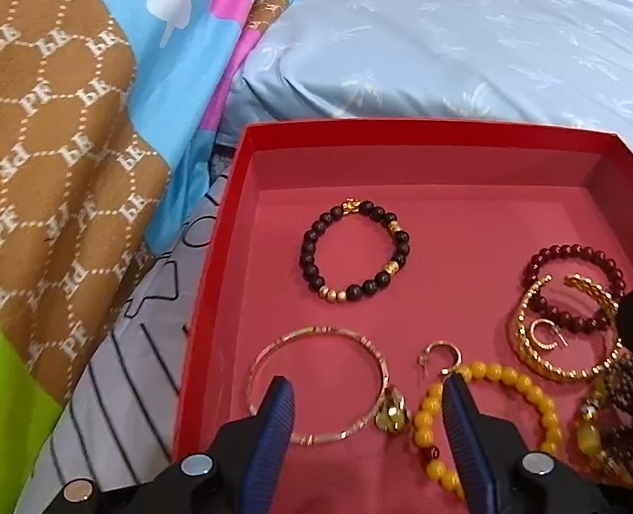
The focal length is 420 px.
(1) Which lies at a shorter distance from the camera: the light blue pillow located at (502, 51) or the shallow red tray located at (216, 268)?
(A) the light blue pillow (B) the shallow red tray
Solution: (B)
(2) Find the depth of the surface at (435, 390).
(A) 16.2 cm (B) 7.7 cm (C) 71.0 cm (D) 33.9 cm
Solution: (A)
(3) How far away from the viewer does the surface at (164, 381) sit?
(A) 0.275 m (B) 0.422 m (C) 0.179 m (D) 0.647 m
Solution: (C)
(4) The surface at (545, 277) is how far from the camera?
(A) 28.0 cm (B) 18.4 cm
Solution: (B)
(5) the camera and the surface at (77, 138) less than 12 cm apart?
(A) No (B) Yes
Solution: (A)
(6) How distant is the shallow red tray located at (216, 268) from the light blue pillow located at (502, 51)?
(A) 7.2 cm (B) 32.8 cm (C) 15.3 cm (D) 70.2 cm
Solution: (B)
